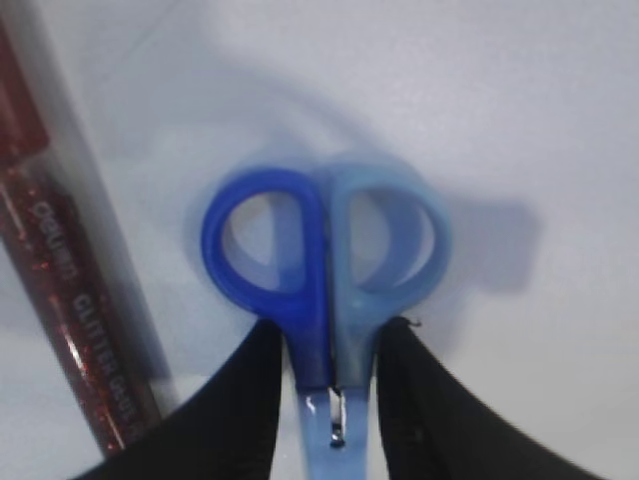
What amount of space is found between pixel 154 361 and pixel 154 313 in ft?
0.04

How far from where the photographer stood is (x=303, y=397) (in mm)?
117

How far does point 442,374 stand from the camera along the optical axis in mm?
91

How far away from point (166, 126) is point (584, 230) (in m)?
0.09

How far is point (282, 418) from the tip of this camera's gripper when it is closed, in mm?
21

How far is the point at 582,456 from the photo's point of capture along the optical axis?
0.14 metres

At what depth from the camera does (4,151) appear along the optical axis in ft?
0.30

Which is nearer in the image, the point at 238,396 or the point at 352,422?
the point at 238,396

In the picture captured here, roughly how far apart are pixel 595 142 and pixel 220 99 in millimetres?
76

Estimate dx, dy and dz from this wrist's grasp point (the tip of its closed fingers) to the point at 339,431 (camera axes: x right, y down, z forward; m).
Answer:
(0.003, 0.020, 0.003)

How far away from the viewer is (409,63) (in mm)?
93

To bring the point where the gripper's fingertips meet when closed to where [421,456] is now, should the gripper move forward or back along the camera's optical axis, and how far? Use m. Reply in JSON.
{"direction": "back", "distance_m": 0.044}

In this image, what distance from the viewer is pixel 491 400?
13.2cm

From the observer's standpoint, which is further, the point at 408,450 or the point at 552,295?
the point at 552,295

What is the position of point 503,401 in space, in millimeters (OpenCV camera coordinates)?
(49, 47, 132)

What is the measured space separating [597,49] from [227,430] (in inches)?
3.71

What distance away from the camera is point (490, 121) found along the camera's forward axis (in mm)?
99

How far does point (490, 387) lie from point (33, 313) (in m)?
0.11

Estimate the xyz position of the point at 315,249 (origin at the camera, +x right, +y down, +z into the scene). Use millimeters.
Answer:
(-1, 5, 102)

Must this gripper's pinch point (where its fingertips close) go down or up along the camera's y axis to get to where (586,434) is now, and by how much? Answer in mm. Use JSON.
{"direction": "down", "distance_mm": 28}

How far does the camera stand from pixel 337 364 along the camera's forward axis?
11.4cm

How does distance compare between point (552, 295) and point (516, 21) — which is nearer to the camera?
point (516, 21)

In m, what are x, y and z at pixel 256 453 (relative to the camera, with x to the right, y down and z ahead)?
(-0.012, 0.041, 0.089)

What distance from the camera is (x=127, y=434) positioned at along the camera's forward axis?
0.372 feet

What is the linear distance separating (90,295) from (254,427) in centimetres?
4.3
